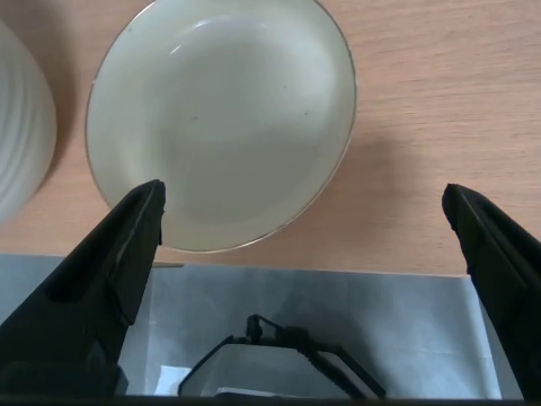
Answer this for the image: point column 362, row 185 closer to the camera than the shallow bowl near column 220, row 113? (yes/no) yes
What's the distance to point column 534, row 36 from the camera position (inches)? 7.4 inches
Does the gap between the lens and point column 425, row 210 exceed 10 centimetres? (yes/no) yes
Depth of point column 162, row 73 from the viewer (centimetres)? 24.2 centimetres
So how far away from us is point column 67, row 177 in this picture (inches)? 9.6 inches
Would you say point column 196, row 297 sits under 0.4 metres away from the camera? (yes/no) no
